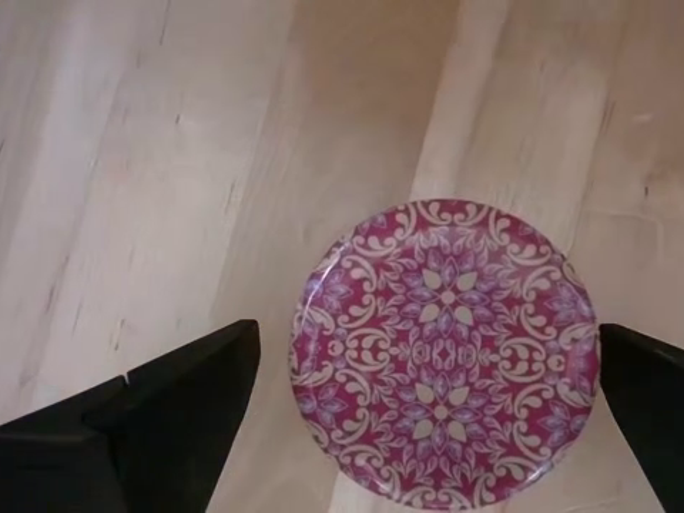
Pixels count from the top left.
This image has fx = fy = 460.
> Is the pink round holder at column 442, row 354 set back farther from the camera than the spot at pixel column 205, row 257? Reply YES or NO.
NO.
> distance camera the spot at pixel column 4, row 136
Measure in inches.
5.8 in.
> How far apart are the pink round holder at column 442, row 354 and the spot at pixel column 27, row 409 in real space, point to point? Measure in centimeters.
12.6 cm.
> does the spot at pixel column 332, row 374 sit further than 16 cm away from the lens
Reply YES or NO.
NO.
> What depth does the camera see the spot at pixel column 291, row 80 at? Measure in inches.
5.4 in.
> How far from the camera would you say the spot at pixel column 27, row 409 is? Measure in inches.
5.6 in.
